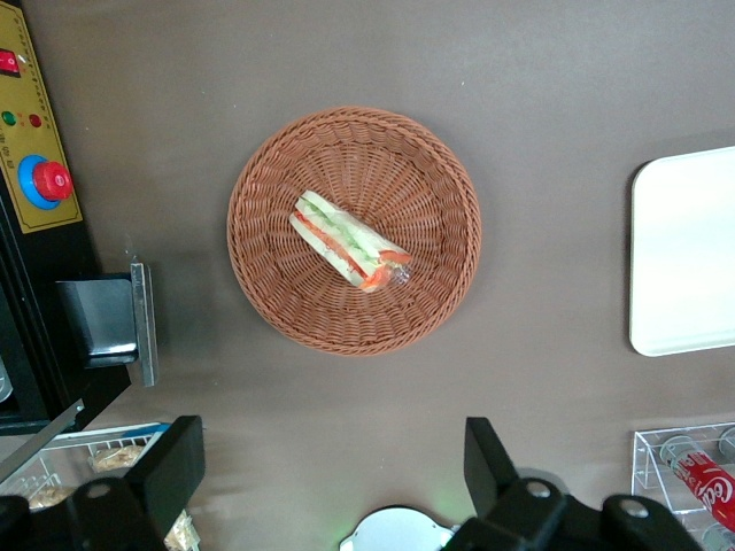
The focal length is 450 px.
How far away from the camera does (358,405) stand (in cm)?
65.0

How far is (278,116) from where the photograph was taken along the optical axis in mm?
524

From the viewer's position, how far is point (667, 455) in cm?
64.7

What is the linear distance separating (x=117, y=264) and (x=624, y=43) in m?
0.670

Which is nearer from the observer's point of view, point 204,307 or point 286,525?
point 204,307

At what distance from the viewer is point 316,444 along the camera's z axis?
673 millimetres

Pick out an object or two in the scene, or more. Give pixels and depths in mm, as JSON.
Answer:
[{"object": "sandwich", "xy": [348, 243], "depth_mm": 467}]

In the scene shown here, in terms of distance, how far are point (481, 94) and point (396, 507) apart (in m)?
0.598

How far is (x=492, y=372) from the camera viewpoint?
0.628 meters

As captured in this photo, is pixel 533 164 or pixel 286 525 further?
pixel 286 525

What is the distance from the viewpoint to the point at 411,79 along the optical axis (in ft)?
1.672

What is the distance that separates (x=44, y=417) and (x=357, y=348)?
1.116 ft

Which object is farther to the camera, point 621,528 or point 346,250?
point 346,250

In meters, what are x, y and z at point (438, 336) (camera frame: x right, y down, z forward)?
(0.093, 0.076, 0.612)

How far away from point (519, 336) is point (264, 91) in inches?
17.81

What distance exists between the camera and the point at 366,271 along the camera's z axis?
449 millimetres

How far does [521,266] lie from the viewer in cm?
57.9

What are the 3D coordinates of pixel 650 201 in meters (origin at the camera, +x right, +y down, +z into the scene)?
(0.345, -0.099, 0.545)
